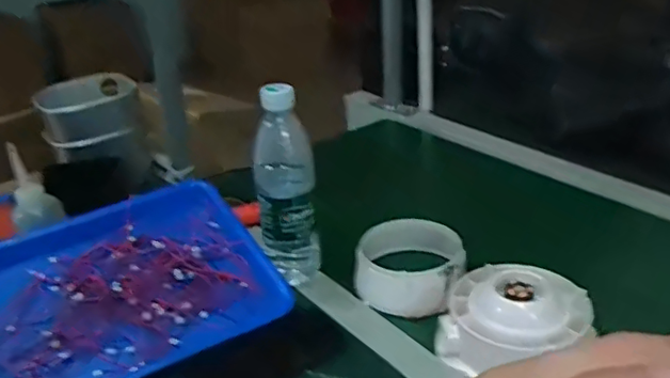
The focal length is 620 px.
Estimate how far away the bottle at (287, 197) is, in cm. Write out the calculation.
Edges: (275, 83), (295, 285)
Real size ≈ 22.9 cm
Apparent size = √((295 − 275)² + (285 − 83)²) = 203 px
Depth = focal length × real size / apparent size = 620 × 22.9 / 203 = 69.9 cm
